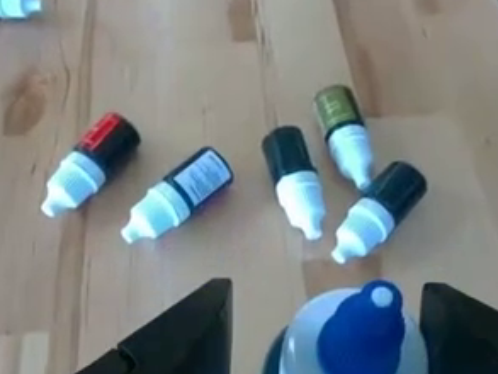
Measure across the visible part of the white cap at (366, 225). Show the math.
Actual size ≈ 2.7 cm
Endpoints: (333, 258), (384, 208)
Size in pixels = √((384 − 333)² + (258 − 208)²) = 71 px
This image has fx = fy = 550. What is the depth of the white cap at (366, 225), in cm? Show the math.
Distance from the camera = focal length × actual size / size in pixels = 550 × 2.7 / 71 = 20.9 cm
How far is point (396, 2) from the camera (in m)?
0.305
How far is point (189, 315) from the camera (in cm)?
8.6
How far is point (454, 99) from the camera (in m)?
0.266
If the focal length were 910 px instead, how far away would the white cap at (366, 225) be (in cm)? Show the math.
Distance from the camera = focal length × actual size / size in pixels = 910 × 2.7 / 71 = 34.6 cm
